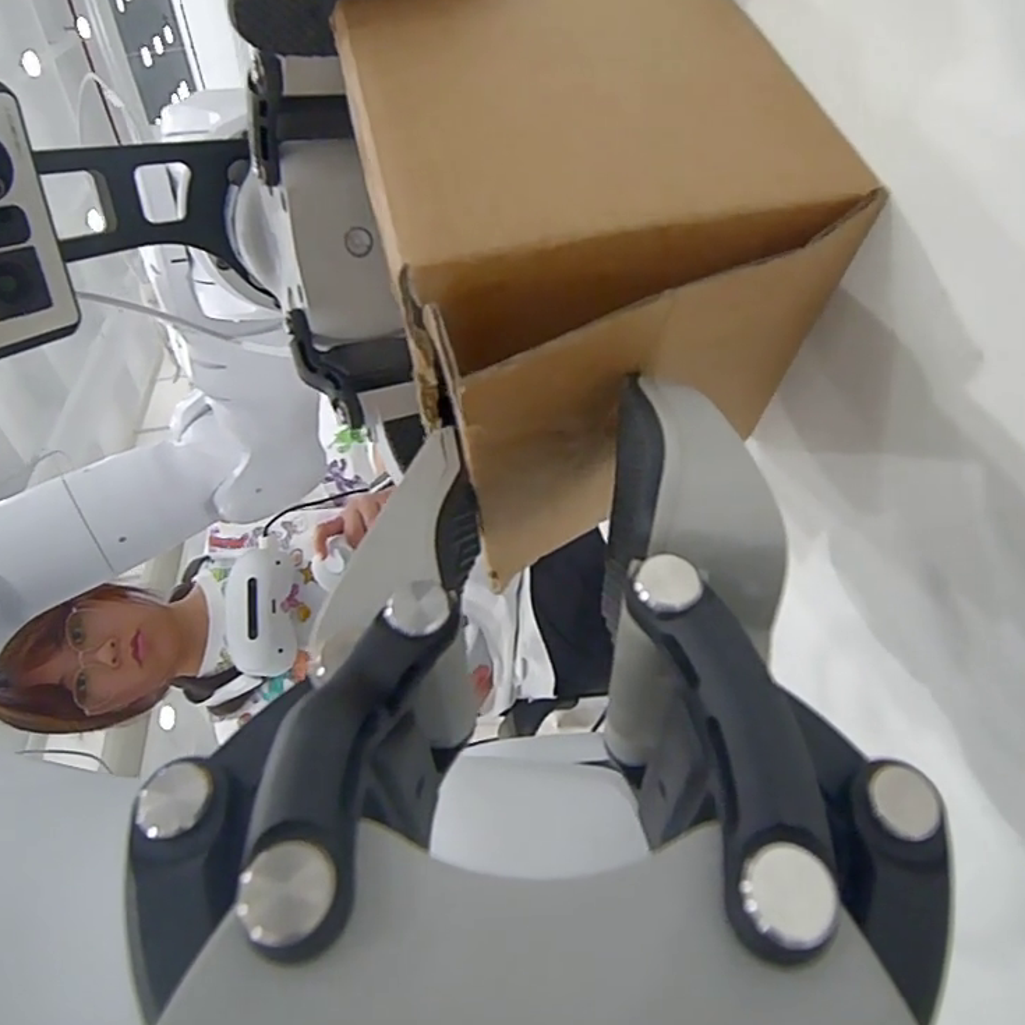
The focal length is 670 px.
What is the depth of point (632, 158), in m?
0.108
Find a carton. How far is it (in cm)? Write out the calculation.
Location: (596, 184)
Opposite edges: (399, 298), (876, 178)
Span in pixels = sqrt((876 - 399)^2 + (298 - 178)^2) = 492 px
Actual span: about 7.9 cm
Distance = focal length * actual span / span in pixels = 670 * 7.9 / 492 = 10.8 cm
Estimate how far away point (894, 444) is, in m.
0.115
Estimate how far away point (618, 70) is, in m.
0.121
